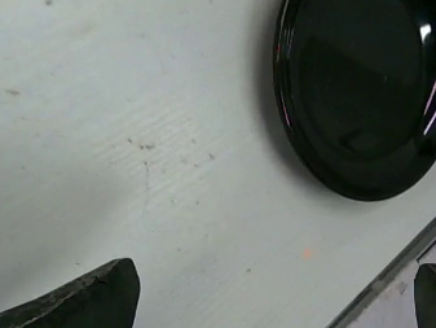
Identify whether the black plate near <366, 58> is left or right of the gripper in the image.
Right
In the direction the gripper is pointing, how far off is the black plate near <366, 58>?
About 17.6 centimetres
